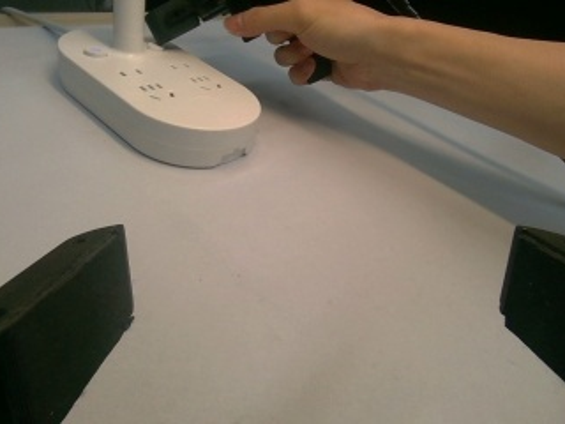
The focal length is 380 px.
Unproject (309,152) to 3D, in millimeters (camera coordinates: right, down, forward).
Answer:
(22, -48, 314)

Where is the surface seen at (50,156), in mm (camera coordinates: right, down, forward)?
(-140, -33, 229)

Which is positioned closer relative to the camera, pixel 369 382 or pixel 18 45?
pixel 369 382

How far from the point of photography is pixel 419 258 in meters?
0.247

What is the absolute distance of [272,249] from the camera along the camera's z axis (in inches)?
8.60

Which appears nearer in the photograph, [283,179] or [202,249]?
[202,249]

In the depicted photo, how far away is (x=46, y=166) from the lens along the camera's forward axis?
222 mm

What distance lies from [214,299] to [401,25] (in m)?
0.241

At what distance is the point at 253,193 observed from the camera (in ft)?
0.832

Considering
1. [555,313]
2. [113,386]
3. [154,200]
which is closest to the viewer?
[555,313]

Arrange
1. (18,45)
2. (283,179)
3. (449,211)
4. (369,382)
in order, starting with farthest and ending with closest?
(18,45), (449,211), (283,179), (369,382)

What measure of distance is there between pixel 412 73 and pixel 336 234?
144 mm

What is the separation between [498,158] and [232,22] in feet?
0.998

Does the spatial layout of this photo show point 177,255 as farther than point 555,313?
Yes

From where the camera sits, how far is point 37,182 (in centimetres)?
21.0

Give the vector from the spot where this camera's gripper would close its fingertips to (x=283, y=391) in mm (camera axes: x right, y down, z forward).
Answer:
(-9, 66, 44)

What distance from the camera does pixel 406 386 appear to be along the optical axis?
0.175 m

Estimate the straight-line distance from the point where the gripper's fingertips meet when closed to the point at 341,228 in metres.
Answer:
0.139

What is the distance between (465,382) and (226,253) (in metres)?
0.135

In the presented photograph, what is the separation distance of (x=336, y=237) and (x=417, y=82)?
14.5 cm

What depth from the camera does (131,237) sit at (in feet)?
0.651

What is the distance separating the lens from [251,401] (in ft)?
0.496

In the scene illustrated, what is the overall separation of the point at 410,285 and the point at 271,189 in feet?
0.352

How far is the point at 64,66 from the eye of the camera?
0.901ft

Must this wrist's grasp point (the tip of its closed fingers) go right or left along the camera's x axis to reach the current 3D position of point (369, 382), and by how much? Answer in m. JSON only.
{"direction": "right", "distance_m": 0.030}

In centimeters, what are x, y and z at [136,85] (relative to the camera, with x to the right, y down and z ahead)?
(-9.9, -8.6, 26.0)

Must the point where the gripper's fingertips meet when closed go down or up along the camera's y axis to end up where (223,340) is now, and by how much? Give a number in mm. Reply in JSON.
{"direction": "down", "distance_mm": 49}
